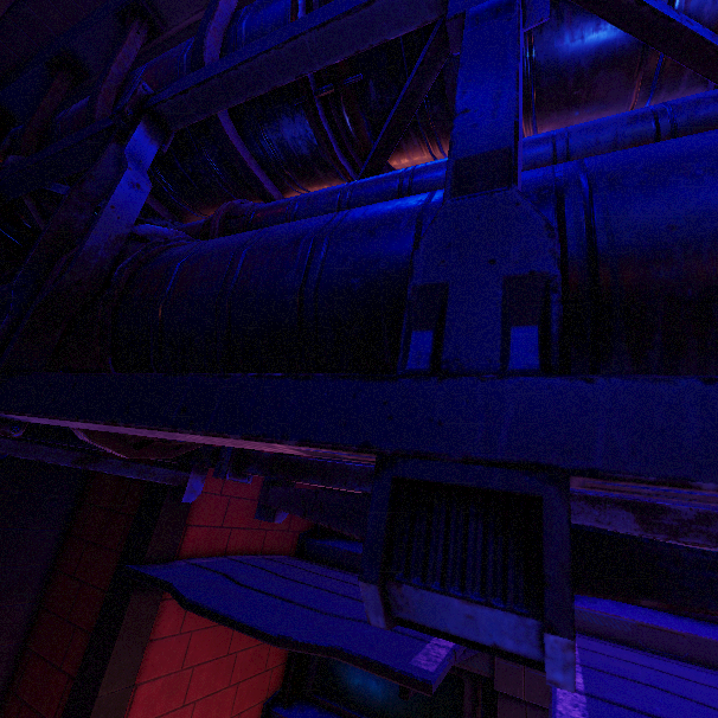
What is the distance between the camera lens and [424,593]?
75 cm

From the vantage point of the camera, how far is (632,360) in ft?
3.56

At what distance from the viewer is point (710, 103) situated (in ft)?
6.36

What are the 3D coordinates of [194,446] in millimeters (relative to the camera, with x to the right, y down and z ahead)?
(-1333, 705, 3103)

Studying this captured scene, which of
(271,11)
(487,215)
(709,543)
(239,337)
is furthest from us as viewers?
(271,11)

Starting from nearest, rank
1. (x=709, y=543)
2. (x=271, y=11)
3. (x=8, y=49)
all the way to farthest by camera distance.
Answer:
1. (x=709, y=543)
2. (x=271, y=11)
3. (x=8, y=49)

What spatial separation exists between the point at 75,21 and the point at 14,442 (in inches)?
331

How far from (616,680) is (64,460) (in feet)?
18.5

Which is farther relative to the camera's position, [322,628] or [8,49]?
[8,49]

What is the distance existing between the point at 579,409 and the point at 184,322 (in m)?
1.80

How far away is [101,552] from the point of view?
19.1 ft

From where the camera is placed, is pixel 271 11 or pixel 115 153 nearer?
pixel 115 153

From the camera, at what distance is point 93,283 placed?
216 cm

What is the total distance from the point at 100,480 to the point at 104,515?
0.68 metres

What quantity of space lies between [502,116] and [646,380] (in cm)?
86

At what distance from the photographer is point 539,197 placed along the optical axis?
128cm

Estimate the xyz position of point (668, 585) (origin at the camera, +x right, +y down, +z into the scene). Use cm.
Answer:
(70, 51, 86)

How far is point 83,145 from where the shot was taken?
3.02 m

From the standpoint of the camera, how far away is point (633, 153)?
1.30m

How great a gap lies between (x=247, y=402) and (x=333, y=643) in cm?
355

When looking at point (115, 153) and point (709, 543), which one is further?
point (115, 153)

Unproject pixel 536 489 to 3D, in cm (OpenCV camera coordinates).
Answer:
(33, 24, 71)

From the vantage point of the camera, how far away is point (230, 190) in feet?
13.0
